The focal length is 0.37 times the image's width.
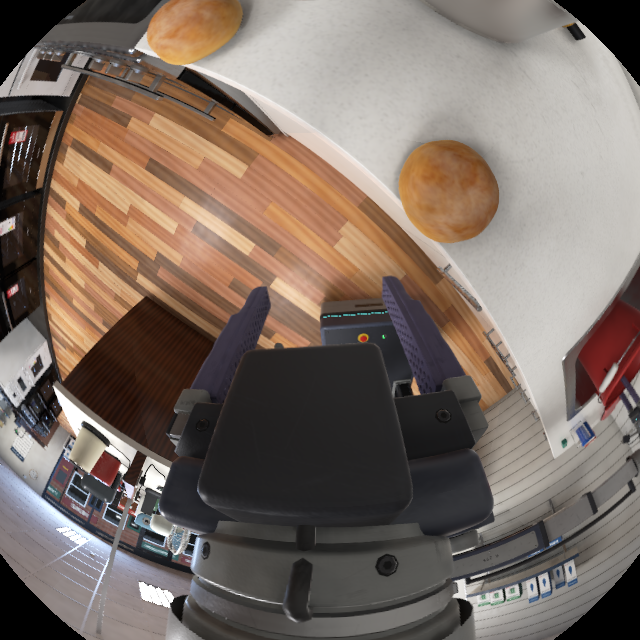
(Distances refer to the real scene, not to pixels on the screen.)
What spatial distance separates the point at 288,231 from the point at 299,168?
0.998ft

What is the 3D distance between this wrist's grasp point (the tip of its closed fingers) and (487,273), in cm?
18.7

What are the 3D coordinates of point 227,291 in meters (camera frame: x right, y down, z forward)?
(-0.509, -0.157, 1.242)

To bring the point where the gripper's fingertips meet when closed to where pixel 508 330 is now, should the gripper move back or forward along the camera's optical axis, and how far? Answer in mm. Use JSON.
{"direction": "forward", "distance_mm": 85}

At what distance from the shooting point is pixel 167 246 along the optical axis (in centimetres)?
109.0

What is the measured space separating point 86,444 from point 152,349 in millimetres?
640

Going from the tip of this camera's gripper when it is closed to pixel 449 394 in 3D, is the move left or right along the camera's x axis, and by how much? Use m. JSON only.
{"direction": "right", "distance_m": 0.034}

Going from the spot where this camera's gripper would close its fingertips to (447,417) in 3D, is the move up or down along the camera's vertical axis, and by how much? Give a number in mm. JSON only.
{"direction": "down", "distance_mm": 46}

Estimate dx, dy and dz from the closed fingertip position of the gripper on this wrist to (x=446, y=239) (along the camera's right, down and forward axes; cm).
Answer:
(9.8, -4.4, -0.1)

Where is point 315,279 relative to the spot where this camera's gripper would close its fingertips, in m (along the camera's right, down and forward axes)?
(-0.026, -0.185, 1.032)

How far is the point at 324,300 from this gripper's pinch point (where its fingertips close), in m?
1.100

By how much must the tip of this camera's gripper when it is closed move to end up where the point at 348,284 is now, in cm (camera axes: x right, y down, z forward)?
(14.3, -16.2, 104.3)

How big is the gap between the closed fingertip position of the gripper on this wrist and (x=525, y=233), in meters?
0.237

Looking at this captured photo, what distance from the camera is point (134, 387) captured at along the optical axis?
87.3 cm

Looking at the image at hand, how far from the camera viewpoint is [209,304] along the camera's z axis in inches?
50.72

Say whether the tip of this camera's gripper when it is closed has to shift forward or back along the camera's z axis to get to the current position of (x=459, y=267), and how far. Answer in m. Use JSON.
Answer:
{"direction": "forward", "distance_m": 0.044}

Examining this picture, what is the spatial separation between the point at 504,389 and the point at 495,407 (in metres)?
0.217

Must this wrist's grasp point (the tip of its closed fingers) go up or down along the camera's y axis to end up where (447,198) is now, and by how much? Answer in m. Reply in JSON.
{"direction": "up", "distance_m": 0.063}

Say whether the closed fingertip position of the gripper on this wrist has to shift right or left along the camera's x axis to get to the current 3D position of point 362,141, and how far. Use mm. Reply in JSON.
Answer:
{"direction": "right", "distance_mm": 31}

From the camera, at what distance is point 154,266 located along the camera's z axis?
3.777ft
